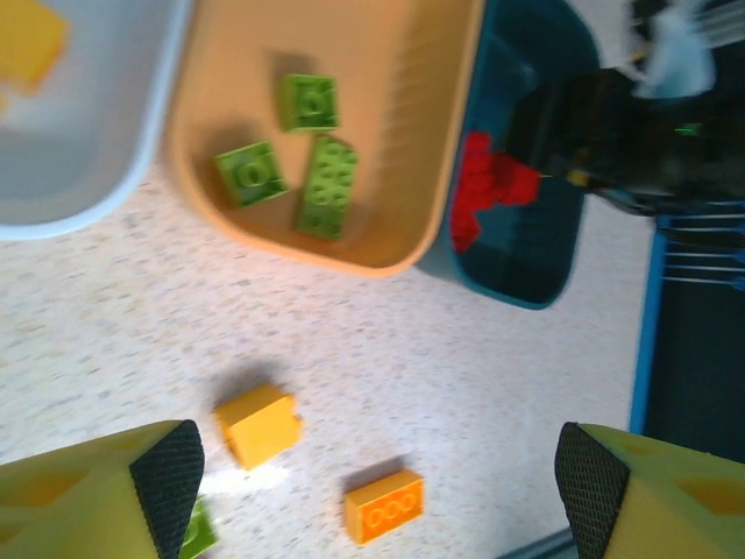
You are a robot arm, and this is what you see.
Could the gripper sweep through the whole left half of the photo and hit the square green brick at <249, 169>? -> yes
Would the NumPy slice img[:, img.shape[1] // 2:] include the square green brick at <249, 169>? -> no
